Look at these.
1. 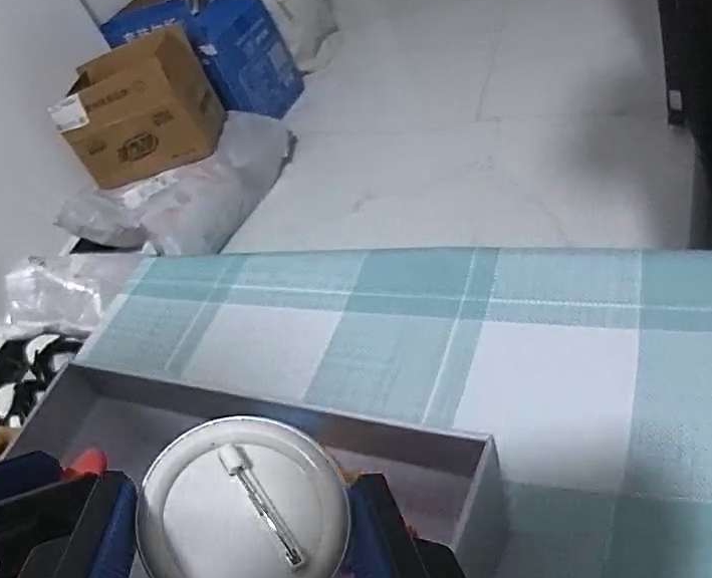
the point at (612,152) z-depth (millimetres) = 964
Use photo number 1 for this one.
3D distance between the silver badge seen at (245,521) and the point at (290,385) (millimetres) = 171
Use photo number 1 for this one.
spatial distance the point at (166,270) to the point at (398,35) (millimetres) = 1349
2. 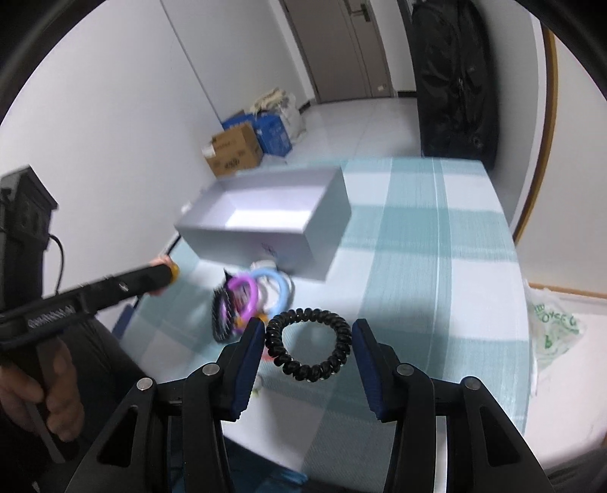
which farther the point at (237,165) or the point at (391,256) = point at (237,165)
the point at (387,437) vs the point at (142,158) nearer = point at (387,437)
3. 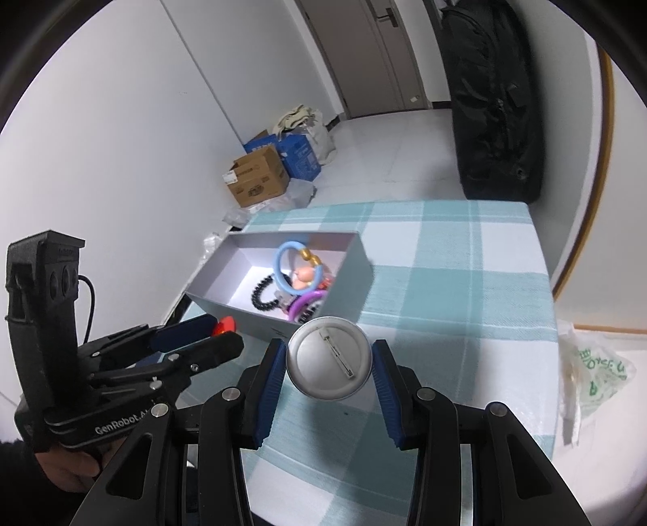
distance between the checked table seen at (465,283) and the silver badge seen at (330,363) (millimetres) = 160
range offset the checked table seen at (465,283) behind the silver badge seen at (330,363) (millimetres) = 94
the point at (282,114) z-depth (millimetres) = 1456
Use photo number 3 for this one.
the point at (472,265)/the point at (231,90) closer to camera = point at (472,265)
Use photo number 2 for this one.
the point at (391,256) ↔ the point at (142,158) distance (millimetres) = 1137
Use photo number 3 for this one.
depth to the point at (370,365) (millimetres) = 110
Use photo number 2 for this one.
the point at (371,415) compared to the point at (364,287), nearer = point at (371,415)
